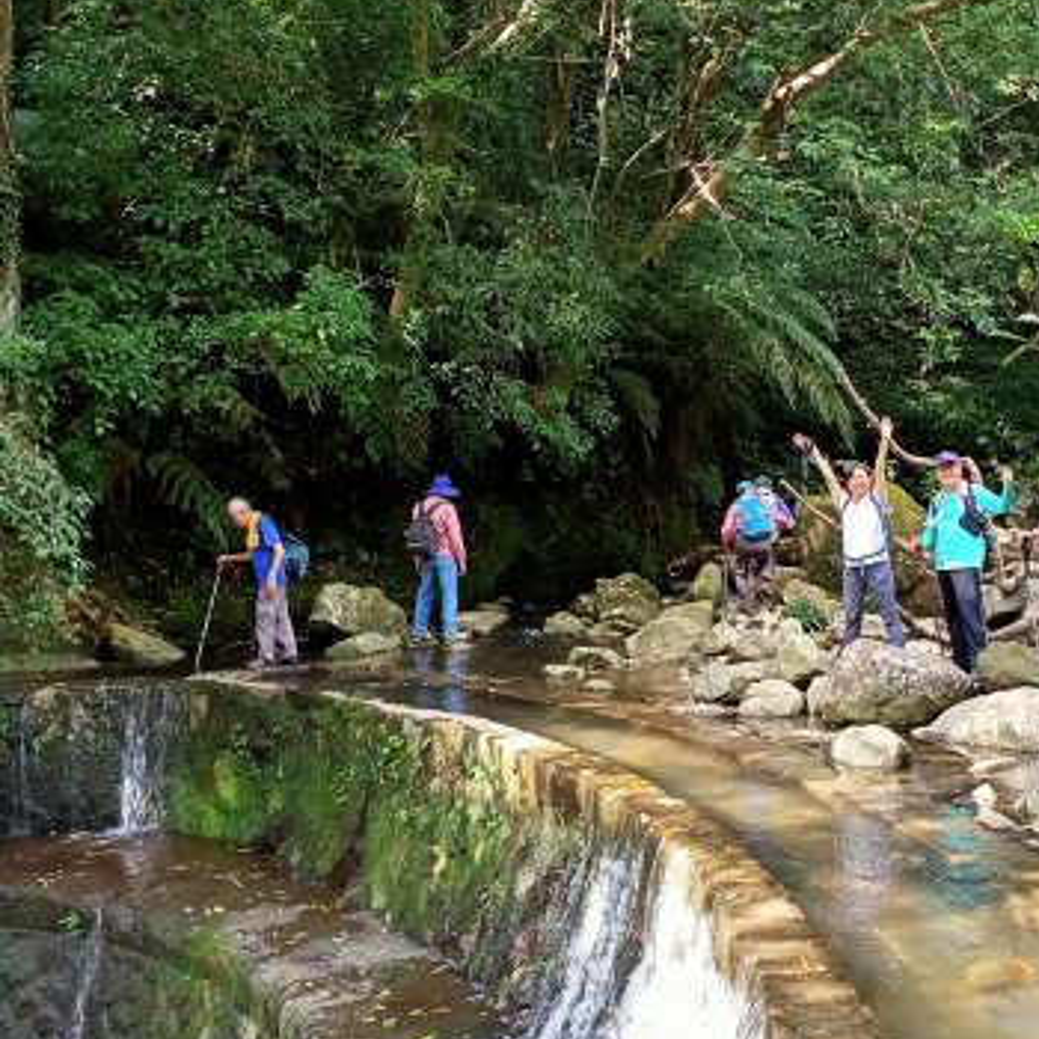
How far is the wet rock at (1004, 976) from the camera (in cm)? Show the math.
Edge pixels: (965, 976), (1034, 971)
Physical size ≈ 26.0 cm
Size in pixels = √((1034 − 965)² + (976 − 971)²) = 69 px
Focal length ≈ 1400 px
Depth = focal length × physical size / size in pixels = 1400 × 26.0 / 69 = 527.5 cm
